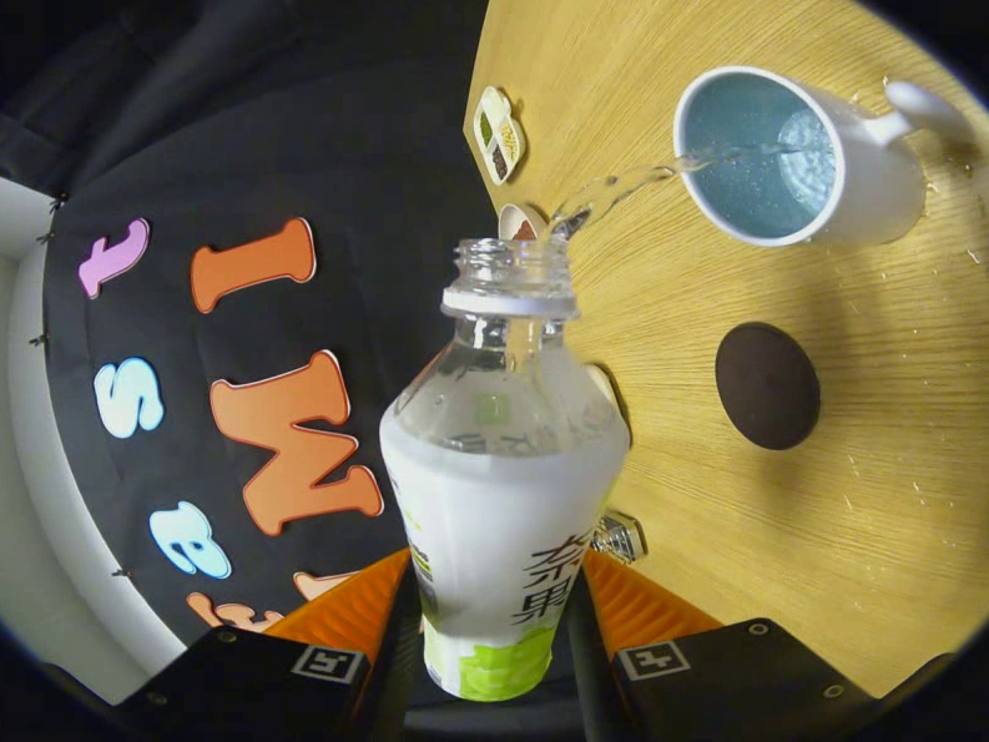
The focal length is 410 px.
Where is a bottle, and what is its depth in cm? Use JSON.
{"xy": [501, 501], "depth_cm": 7.8}
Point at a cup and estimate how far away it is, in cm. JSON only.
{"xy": [783, 157], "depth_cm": 14.1}
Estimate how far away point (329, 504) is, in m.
0.742
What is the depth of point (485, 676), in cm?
11.8
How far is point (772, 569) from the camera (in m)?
0.253
